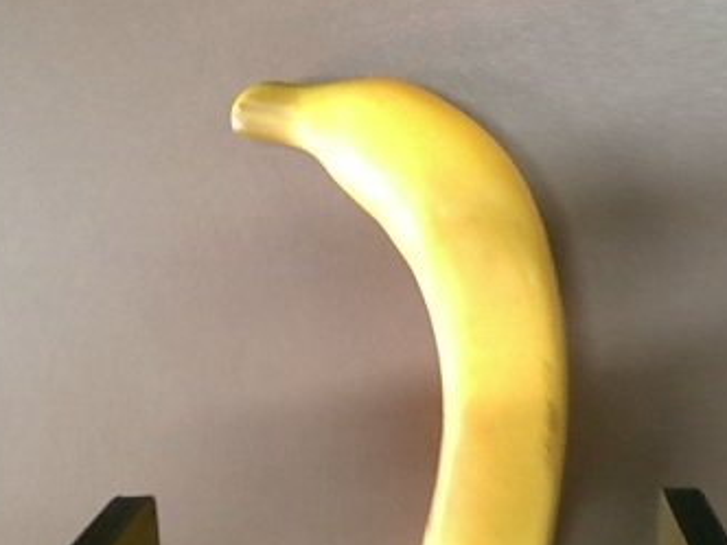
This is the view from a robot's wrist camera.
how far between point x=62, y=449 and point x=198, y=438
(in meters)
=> About 0.050 meters
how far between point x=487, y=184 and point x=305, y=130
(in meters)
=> About 0.053 meters
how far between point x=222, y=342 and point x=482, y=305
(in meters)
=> About 0.097 meters
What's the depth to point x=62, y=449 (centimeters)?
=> About 29.9 centimeters
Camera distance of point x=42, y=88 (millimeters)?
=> About 277 millimeters
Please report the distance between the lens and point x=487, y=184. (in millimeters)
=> About 216 millimeters
